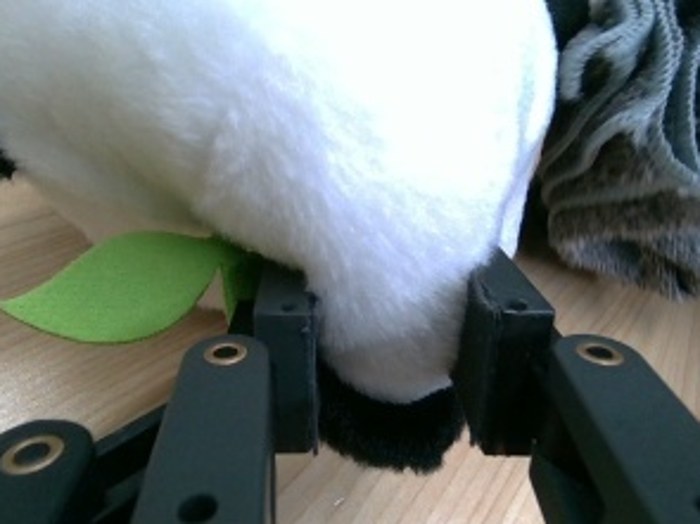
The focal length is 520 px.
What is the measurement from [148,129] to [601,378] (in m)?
0.074

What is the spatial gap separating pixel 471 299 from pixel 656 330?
8.00 inches

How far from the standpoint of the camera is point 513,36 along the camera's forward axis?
0.103m

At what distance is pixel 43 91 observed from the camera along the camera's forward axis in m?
0.091

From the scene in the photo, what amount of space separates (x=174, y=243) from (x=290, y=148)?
0.031 m

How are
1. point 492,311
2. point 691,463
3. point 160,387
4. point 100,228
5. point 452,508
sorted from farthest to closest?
point 452,508
point 160,387
point 100,228
point 492,311
point 691,463

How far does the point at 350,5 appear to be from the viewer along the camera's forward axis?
0.286 ft

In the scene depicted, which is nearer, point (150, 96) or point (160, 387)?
point (150, 96)

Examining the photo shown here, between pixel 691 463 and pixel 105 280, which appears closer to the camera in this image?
pixel 691 463

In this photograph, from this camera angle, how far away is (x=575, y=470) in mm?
71

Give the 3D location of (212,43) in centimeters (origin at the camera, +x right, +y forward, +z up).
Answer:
(-2.1, 7.6, 3.3)

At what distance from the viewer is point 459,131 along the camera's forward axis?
92 millimetres

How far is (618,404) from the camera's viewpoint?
0.205 feet

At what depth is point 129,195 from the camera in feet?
0.301

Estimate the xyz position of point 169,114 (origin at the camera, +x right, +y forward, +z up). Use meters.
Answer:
(-0.028, 0.077, 0.023)

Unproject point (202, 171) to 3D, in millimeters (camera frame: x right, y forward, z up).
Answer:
(-24, 82, 14)

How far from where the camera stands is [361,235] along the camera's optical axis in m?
0.081

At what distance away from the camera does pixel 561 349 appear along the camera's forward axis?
0.238 feet

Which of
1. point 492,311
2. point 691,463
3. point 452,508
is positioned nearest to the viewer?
point 691,463

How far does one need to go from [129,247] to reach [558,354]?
0.237 ft

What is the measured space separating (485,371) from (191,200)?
56 mm

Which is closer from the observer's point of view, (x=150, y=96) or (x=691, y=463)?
(x=691, y=463)

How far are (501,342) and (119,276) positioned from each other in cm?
6.4
